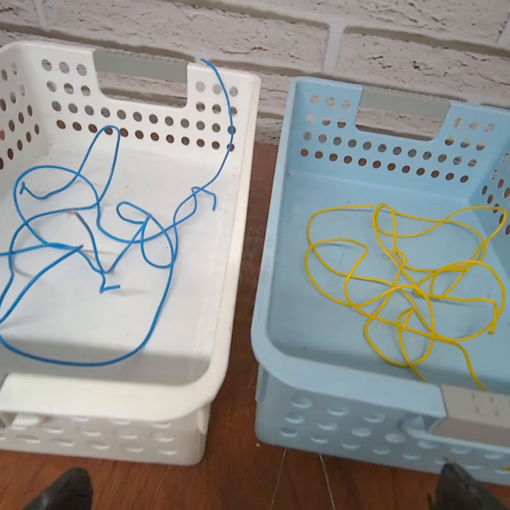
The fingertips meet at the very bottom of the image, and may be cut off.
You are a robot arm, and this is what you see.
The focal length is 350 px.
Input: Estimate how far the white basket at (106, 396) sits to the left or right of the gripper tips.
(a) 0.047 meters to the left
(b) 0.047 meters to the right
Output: a
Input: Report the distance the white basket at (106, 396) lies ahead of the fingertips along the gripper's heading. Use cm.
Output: 1.5 centimeters.
